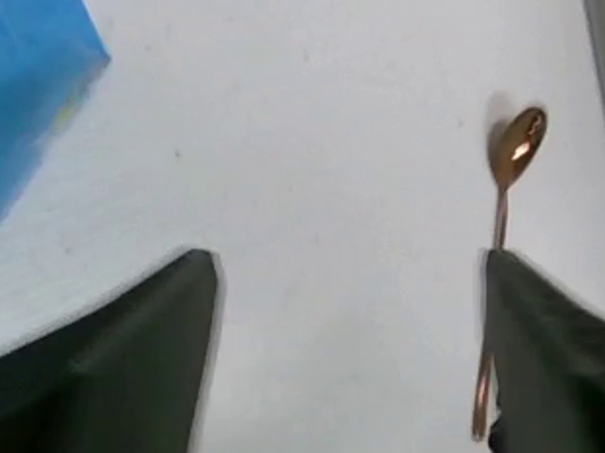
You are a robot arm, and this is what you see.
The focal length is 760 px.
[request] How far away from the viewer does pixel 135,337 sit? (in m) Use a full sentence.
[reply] In camera coordinates, pixel 135,337 has a depth of 0.102 m.
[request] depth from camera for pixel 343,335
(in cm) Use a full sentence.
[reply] The distance from the camera to pixel 343,335 is 37.9 cm.
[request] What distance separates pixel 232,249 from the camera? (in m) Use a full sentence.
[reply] Looking through the camera, pixel 232,249 is about 0.333 m away.
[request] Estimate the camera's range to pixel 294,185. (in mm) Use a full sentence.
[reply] Seen from the camera, pixel 294,185 lies at a depth of 354 mm.
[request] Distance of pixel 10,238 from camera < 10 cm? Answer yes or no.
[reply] no
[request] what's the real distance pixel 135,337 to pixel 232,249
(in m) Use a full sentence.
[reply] Pixel 232,249 lies at a distance from pixel 135,337 of about 0.231 m.
